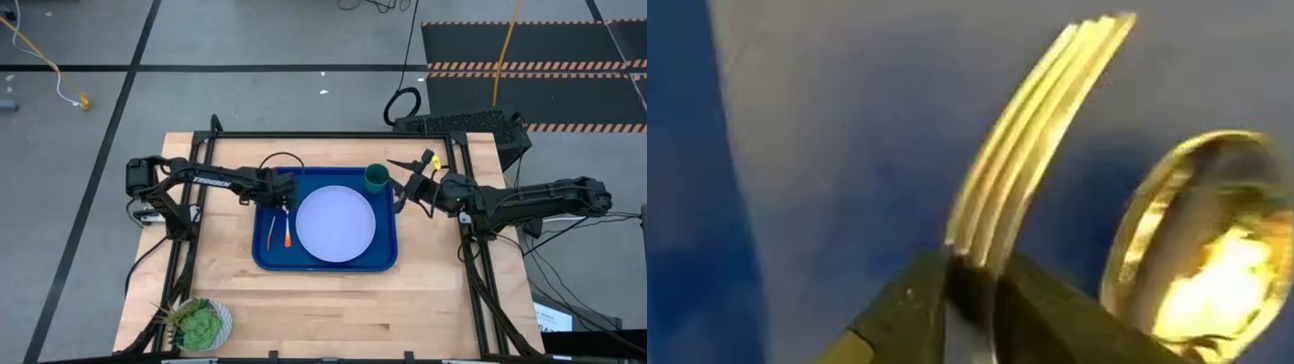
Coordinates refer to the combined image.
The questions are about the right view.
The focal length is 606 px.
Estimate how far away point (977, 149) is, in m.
0.116
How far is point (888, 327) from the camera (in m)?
0.074
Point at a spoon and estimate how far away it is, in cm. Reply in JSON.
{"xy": [1203, 237], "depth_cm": 9.8}
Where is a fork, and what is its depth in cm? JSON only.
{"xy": [1043, 114], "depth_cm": 11.0}
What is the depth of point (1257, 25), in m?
0.116
